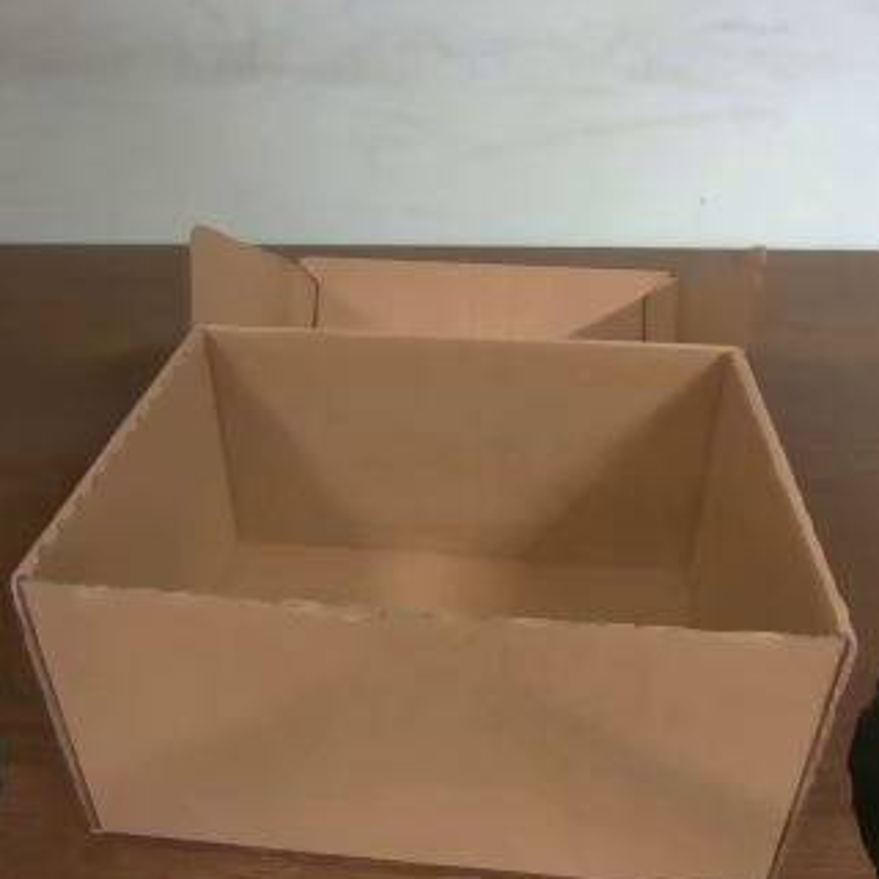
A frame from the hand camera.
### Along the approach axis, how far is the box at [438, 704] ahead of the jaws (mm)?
~92mm.

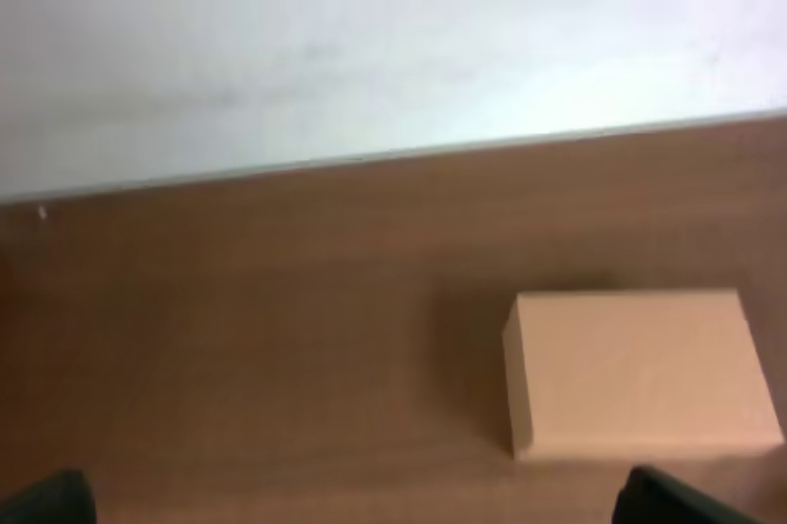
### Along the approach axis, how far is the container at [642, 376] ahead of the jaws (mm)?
~316mm.

